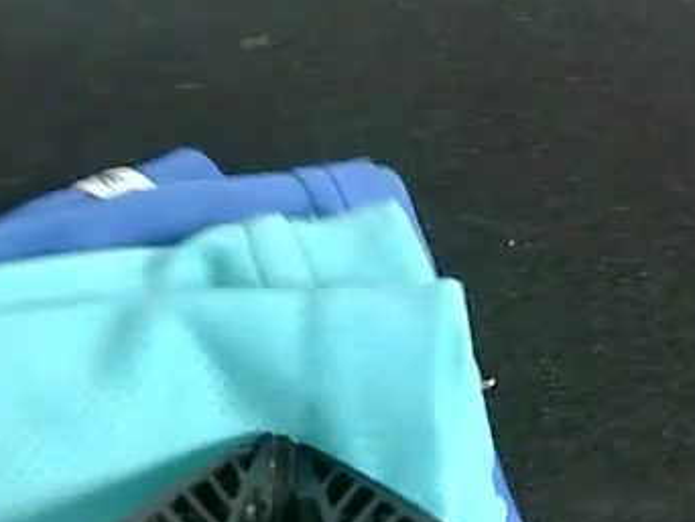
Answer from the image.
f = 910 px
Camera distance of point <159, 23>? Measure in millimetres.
227 mm
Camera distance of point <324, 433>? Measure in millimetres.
133 mm
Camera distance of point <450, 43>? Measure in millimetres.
240 mm
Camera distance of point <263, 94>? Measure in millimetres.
221 mm
